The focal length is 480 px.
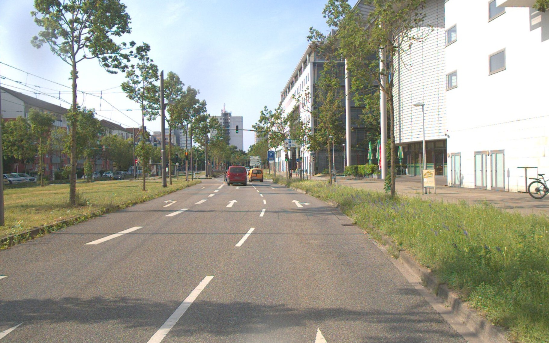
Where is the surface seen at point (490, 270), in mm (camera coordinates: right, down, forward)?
(2395, 1046, 5314)

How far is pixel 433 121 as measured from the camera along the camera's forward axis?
143 feet

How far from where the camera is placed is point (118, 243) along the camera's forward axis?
378 inches

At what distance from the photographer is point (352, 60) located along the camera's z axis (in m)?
16.0

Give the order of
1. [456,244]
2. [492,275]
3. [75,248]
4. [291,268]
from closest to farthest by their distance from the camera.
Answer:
[492,275] < [456,244] < [291,268] < [75,248]

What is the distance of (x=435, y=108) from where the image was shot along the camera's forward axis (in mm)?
43331

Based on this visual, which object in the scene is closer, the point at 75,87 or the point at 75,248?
the point at 75,248

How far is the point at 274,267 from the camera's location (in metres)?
7.32

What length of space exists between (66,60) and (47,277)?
1254cm

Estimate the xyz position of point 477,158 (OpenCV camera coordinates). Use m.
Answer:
(12.39, -0.75, 29.30)

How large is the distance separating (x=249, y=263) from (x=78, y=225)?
6.67 meters

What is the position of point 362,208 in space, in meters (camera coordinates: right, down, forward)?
(2.64, 1.07, 14.53)

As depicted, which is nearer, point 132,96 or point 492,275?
point 492,275

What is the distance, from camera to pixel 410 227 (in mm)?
9022

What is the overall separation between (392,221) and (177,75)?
118 ft

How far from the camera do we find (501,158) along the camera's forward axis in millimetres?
26700

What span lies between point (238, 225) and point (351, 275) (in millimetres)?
6146

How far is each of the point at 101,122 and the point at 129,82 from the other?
87.1 ft

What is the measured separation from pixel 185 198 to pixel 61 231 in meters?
12.2

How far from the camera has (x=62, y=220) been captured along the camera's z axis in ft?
41.7

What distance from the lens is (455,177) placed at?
3217 centimetres

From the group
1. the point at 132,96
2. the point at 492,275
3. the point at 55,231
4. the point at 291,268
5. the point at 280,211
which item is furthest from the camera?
the point at 132,96

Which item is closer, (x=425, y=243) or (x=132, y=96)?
(x=425, y=243)
